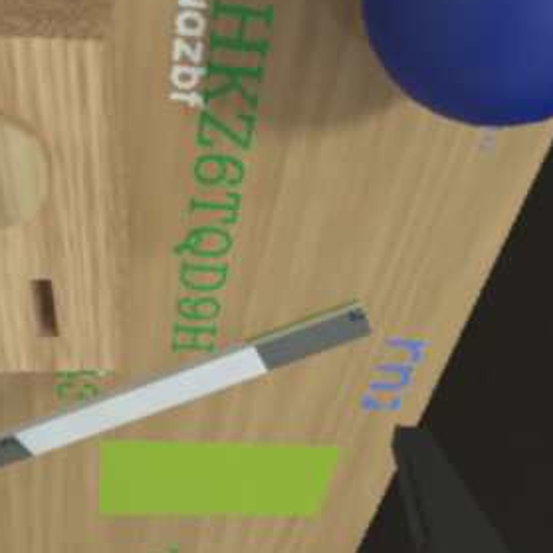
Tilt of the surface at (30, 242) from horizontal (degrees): 0
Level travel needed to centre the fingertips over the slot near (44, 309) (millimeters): 35
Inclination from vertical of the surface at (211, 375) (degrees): 89
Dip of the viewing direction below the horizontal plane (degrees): 51
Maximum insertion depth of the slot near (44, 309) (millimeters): 10
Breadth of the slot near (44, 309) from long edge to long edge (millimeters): 5
